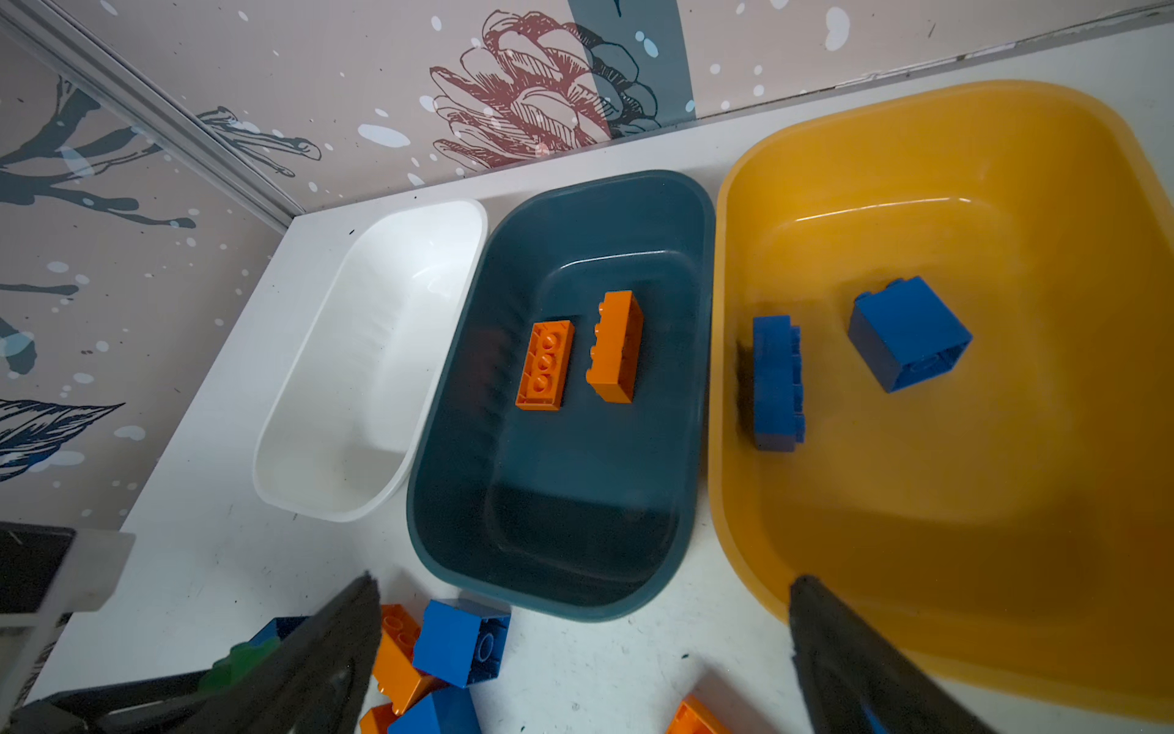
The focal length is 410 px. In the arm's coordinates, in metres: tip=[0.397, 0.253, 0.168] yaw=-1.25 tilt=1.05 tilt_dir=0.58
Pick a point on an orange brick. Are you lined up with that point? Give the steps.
Orange brick: pixel (621, 317)
Spot straight below the gripper: (700, 606)
Error right in the image ≈ -0.021 m
Error up in the image ≈ 0.155 m
Image right, in the arm's axes = (cos(yaw), sin(yaw)) = (cos(-1.25), sin(-1.25)) = (0.315, -0.949)
Image up, in the arm's axes = (-sin(yaw), cos(yaw)) = (0.949, 0.315)
Move = error right × image right + error up × image up = -0.021 × (0.315, -0.949) + 0.155 × (0.949, 0.315) = (0.140, 0.069) m
Target = tip + move = (0.397, 0.253) + (0.140, 0.069) = (0.537, 0.322) m
Length of the move = √(0.140² + 0.069²) = 0.156 m
Lined up (within 0.02 m)? 0.156 ≥ 0.02, so no
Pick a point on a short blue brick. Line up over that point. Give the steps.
Short blue brick: pixel (462, 638)
Spot straight below the gripper: (700, 606)
Error right in the image ≈ -0.126 m
Error up in the image ≈ -0.013 m
Image right, in the arm's axes = (cos(yaw), sin(yaw)) = (cos(-1.25), sin(-1.25)) = (0.315, -0.949)
Image up, in the arm's axes = (-sin(yaw), cos(yaw)) = (0.949, 0.315)
Move = error right × image right + error up × image up = -0.126 × (0.315, -0.949) + (-0.013) × (0.949, 0.315) = (-0.052, 0.115) m
Target = tip + move = (0.397, 0.253) + (-0.052, 0.115) = (0.345, 0.368) m
Length of the move = √((-0.052)² + 0.115²) = 0.126 m
Lined up before the move (within 0.02 m)? 0.126 ≥ 0.02, so no
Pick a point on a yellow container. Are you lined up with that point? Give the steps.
Yellow container: pixel (972, 500)
Spot straight below the gripper: (700, 606)
Error right in the image ≈ 0.129 m
Error up in the image ≈ 0.037 m
Image right, in the arm's axes = (cos(yaw), sin(yaw)) = (cos(-1.25), sin(-1.25)) = (0.315, -0.949)
Image up, in the arm's axes = (-sin(yaw), cos(yaw)) = (0.949, 0.315)
Move = error right × image right + error up × image up = 0.129 × (0.315, -0.949) + 0.037 × (0.949, 0.315) = (0.076, -0.111) m
Target = tip + move = (0.397, 0.253) + (0.076, -0.111) = (0.473, 0.142) m
Length of the move = √(0.076² + (-0.111)²) = 0.135 m
Lined up (within 0.02 m)? 0.135 ≥ 0.02, so no
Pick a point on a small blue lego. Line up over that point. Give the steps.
Small blue lego: pixel (911, 337)
Spot straight below the gripper: (700, 606)
Error right in the image ≈ 0.121 m
Error up in the image ≈ 0.101 m
Image right, in the arm's axes = (cos(yaw), sin(yaw)) = (cos(-1.25), sin(-1.25)) = (0.315, -0.949)
Image up, in the arm's axes = (-sin(yaw), cos(yaw)) = (0.949, 0.315)
Move = error right × image right + error up × image up = 0.121 × (0.315, -0.949) + 0.101 × (0.949, 0.315) = (0.134, -0.083) m
Target = tip + move = (0.397, 0.253) + (0.134, -0.083) = (0.531, 0.170) m
Length of the move = √(0.134² + (-0.083)²) = 0.158 m
Lined up before the move (within 0.02 m)? 0.158 ≥ 0.02, so no
